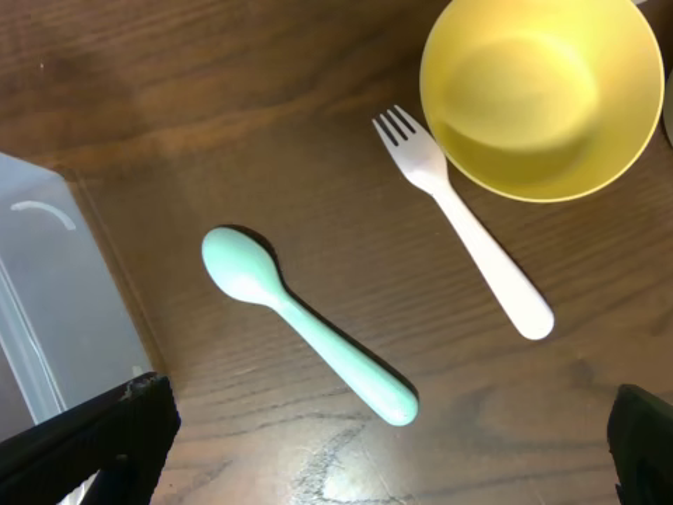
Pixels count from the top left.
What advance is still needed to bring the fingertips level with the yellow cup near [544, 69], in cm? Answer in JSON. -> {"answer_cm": 21.4}
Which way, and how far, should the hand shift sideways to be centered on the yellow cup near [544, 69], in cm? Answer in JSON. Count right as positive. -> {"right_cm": 9.2}
